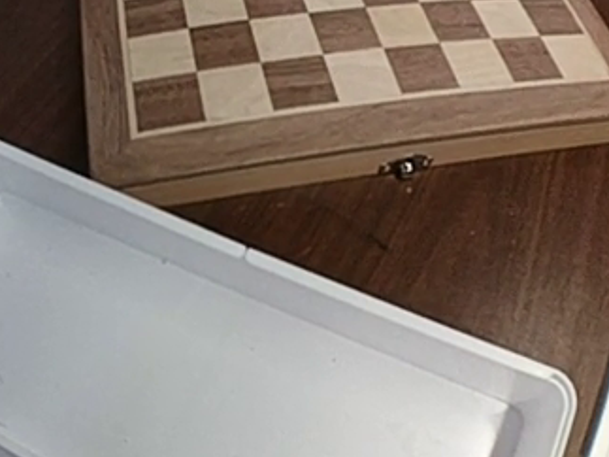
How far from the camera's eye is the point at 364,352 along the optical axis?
25.3 cm

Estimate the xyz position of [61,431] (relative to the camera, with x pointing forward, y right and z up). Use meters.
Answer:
(0.228, -0.095, -0.080)

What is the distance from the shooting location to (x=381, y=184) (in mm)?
296

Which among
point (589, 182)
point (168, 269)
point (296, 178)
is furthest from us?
point (589, 182)

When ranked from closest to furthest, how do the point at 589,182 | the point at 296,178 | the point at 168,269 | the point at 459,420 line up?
the point at 459,420
the point at 168,269
the point at 296,178
the point at 589,182

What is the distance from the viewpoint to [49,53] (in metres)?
0.32

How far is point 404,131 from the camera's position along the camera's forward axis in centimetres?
28.1

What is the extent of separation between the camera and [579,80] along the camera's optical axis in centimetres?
30.6

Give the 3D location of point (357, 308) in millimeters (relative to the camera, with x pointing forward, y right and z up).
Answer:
(225, 19, -28)

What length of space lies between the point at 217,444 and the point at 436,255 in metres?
0.13

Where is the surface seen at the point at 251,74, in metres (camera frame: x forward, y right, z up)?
(0.290, -0.024, 0.072)

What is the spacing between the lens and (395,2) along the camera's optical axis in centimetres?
32.0

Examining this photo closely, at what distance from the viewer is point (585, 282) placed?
0.28 m

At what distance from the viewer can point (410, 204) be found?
0.959ft

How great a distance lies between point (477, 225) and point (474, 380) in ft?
0.26

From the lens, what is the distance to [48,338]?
246 mm

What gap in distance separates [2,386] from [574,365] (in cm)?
24.5

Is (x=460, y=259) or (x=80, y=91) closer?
(x=460, y=259)

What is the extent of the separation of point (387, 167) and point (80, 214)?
0.14m

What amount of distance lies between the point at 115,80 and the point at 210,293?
0.11 metres

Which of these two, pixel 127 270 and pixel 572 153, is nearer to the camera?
pixel 127 270

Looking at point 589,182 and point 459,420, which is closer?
point 459,420

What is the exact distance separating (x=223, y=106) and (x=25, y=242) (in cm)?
10.8
